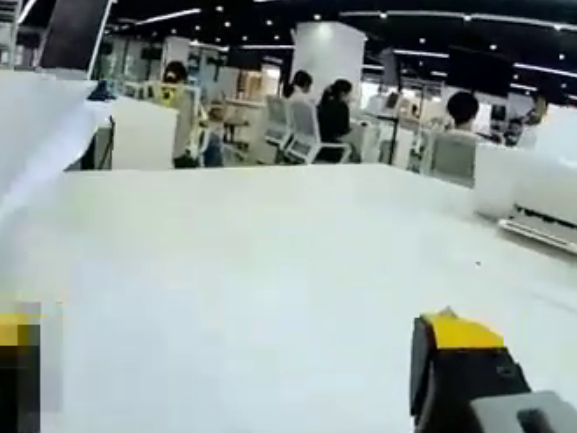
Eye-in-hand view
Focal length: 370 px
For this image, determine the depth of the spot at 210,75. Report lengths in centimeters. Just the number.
474.1
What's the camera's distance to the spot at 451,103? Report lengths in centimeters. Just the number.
223.1
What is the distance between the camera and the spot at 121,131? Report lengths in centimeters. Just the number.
185.1
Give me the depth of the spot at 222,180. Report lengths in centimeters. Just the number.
64.6
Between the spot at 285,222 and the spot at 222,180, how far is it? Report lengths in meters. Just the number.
0.205
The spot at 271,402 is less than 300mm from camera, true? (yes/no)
yes
